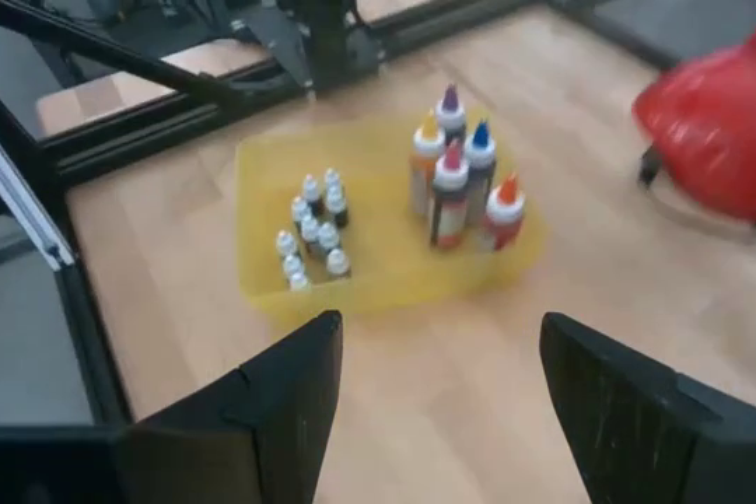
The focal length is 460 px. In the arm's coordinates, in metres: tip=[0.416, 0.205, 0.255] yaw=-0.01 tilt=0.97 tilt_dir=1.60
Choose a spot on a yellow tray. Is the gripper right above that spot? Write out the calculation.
Yellow tray: pixel (405, 273)
Where the gripper would land: (440, 483)
Offset right in the picture ≈ -0.024 m
Offset up in the picture ≈ 0.152 m
Picture right, in the arm's axes = (cos(yaw), sin(yaw)) = (cos(-0.01), sin(-0.01)) = (1.000, -0.010)
Picture up, in the arm's axes = (-sin(yaw), cos(yaw)) = (0.010, 1.000)
Move = offset right × picture right + offset up × picture up = -0.024 × (1.000, -0.010) + 0.152 × (0.010, 1.000) = (-0.022, 0.152) m
New position = tip + move = (0.416, 0.205) + (-0.022, 0.152) = (0.394, 0.357) m
Distance to move = √((-0.022)² + 0.152²) = 0.154 m
Lined up (within 0.02 m)? 0.154 ≥ 0.02, so no
